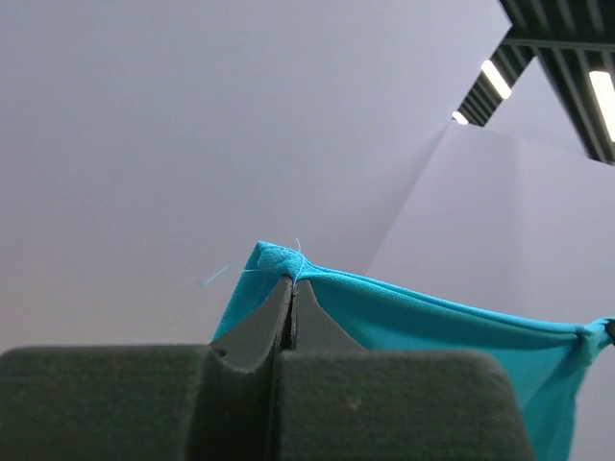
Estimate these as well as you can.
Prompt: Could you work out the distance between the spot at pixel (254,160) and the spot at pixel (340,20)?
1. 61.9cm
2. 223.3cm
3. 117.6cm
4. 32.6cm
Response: 4

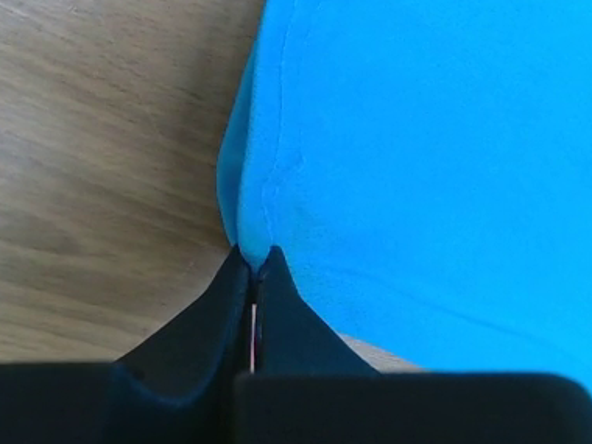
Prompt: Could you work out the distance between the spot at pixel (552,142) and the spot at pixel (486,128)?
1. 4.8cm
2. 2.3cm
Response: 2

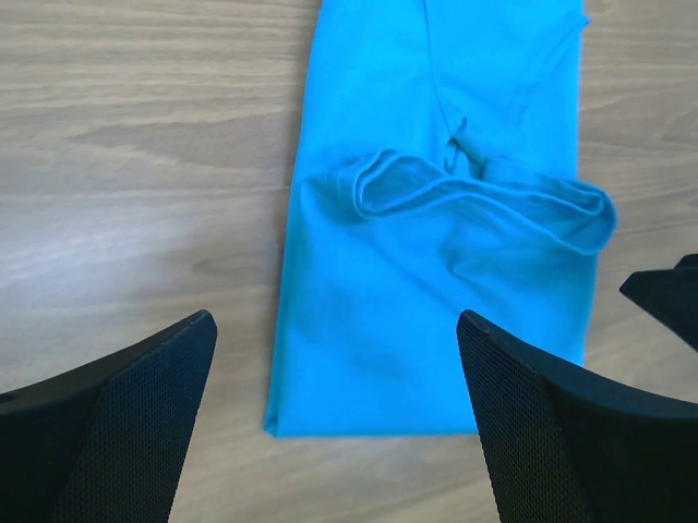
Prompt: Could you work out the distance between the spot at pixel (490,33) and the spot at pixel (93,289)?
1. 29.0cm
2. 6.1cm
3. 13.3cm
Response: 1

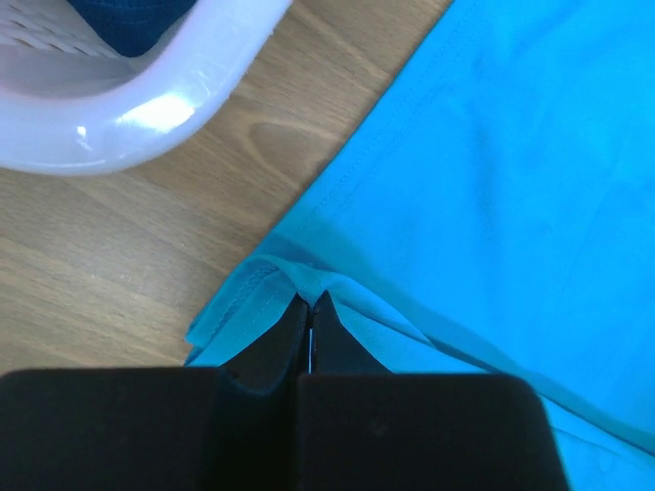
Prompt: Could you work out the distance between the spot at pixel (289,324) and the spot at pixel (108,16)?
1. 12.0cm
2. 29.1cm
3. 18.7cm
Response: 1

